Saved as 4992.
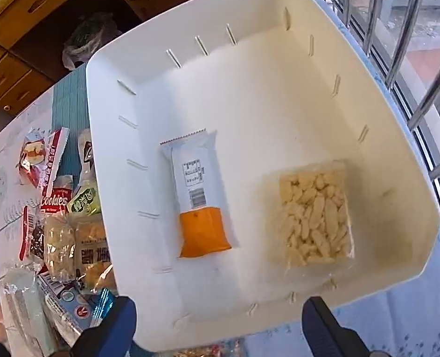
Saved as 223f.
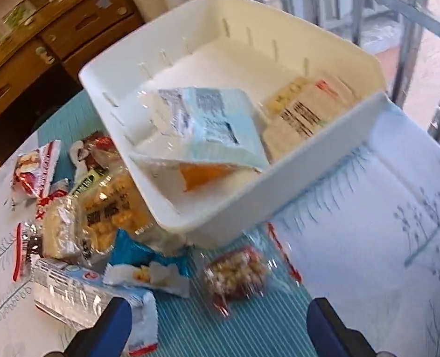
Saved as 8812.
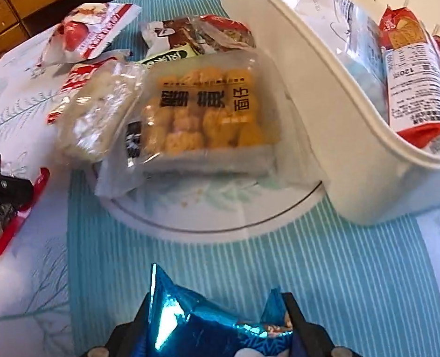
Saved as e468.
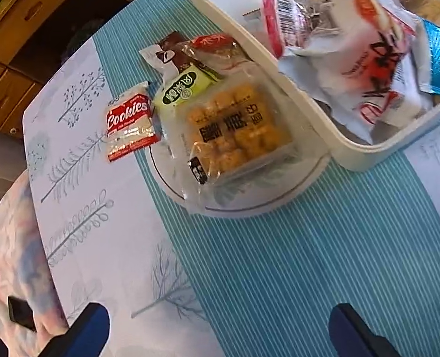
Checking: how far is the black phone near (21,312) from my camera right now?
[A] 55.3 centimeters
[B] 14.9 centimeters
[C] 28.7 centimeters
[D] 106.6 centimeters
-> A
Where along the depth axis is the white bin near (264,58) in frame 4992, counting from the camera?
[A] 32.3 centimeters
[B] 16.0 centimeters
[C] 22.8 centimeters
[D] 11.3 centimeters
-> A
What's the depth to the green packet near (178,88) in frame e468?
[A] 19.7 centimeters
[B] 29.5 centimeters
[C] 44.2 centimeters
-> B
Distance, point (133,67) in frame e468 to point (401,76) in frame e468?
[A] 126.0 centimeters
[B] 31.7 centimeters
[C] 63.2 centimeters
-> B
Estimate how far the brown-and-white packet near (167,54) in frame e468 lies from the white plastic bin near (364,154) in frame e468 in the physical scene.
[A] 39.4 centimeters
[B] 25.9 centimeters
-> B
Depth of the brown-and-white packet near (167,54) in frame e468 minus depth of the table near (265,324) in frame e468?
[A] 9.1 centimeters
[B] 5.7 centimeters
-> A
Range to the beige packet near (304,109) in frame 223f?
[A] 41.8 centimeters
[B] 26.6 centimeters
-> B
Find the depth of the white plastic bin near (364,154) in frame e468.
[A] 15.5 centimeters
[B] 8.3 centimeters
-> A
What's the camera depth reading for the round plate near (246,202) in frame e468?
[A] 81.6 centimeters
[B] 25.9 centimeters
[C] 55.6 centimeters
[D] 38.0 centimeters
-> B
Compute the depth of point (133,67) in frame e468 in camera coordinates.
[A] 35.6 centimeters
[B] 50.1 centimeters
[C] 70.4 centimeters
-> A
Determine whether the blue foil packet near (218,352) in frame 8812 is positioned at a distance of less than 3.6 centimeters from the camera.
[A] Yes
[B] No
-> B
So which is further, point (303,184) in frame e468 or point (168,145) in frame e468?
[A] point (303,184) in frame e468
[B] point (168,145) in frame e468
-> B
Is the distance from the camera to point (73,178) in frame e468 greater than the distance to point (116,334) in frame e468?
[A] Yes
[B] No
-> A
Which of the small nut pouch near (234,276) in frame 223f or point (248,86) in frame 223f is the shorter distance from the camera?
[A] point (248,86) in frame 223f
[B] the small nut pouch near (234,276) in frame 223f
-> B
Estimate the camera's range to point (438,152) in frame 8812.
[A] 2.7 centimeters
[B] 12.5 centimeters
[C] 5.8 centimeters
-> B
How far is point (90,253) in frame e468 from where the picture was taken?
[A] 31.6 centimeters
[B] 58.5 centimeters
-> A
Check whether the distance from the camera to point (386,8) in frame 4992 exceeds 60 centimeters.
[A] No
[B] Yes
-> B
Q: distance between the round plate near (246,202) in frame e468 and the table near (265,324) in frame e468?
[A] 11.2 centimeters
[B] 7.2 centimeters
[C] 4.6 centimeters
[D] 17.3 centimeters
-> A
